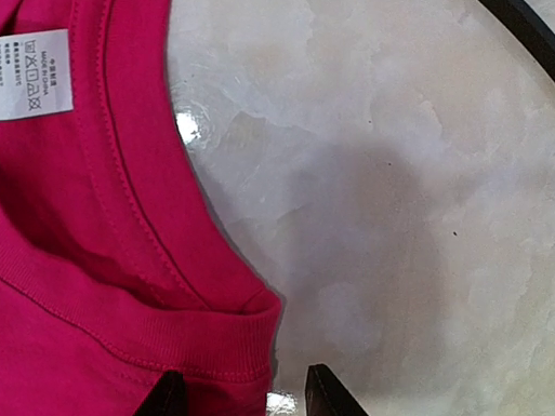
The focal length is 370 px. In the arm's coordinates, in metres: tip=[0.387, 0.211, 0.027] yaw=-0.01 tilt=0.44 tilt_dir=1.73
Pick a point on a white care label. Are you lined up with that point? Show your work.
White care label: at (8, 78)
Spot straight below the gripper: (241, 381)
Offset right in the picture ≈ -0.065 m
Offset up in the picture ≈ 0.087 m
Picture right, in the arm's axes = (cos(yaw), sin(yaw)) = (cos(-0.01), sin(-0.01)) = (1.000, -0.010)
Picture up, in the arm's axes = (-sin(yaw), cos(yaw)) = (0.010, 1.000)
Move = offset right × picture right + offset up × picture up = -0.065 × (1.000, -0.010) + 0.087 × (0.010, 1.000) = (-0.064, 0.088) m
Goal = tip + move = (0.387, 0.211) + (-0.064, 0.088) = (0.323, 0.299) m
Distance to move = √((-0.064)² + 0.088²) = 0.109 m
Lined up (within 0.02 m)? 0.109 ≥ 0.02, so no
